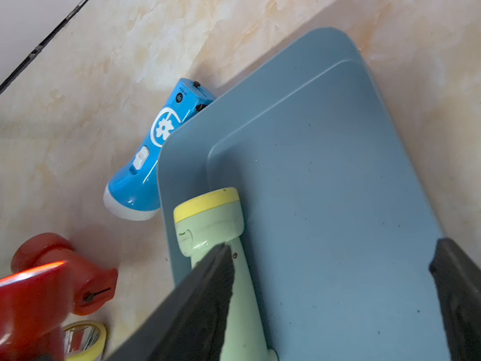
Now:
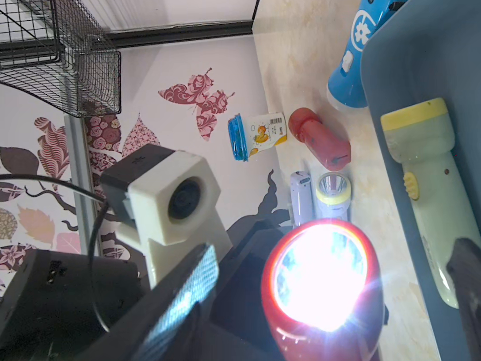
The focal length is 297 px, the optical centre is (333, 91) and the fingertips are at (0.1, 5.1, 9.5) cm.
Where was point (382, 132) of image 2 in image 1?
[173, 226]
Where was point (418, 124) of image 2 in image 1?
[213, 209]
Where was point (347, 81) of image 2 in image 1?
[137, 179]
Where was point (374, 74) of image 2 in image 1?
[171, 169]
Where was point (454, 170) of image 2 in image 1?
[241, 254]
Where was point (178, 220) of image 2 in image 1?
out of view
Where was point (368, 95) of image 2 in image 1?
[161, 191]
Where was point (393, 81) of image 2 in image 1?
[190, 175]
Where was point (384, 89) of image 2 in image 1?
[180, 183]
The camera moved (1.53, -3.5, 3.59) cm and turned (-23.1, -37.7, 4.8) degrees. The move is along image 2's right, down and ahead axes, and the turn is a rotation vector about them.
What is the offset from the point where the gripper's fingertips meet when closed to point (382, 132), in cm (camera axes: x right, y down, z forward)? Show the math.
Match in image 1: (173, 226)
Lens distortion: small, but non-square pixels can throw off triangulation
Depth by eye ≈ 23.4 cm
Right of the camera ≈ 3.8 cm
Down from the camera ≈ 3.0 cm
From the fingertips = (right, down, depth) - fingertips = (3.8, 3.0, 23.4) - (0.1, 5.1, 9.5) = (3.7, -2.1, 13.9) cm
Would the fingertips close on that exact spot? no
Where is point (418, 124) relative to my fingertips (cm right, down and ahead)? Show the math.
Match in image 1: (213, 209)
Lens distortion: small, but non-square pixels can throw off triangulation
Depth by eye ≈ 19.7 cm
Right of the camera = (x - centre x) * depth / focal length = (418 - 333) * 19.7 / 297 = 5.6 cm
Down from the camera = (y - centre y) * depth / focal length = (124 - 91) * 19.7 / 297 = 2.2 cm
From the fingertips = (right, down, depth) - fingertips = (5.6, 2.2, 19.7) - (0.1, 5.1, 9.5) = (5.5, -2.9, 10.2) cm
Would the fingertips close on that exact spot? no
